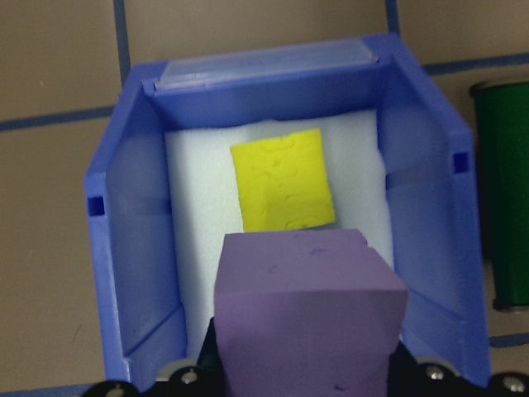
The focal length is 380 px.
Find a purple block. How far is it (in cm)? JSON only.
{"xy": [310, 314], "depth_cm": 11.3}
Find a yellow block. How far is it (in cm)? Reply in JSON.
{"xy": [283, 190], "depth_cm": 24.3}
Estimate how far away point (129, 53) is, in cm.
34.0
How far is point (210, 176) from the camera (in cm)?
30.4
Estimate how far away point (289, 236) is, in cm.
14.8
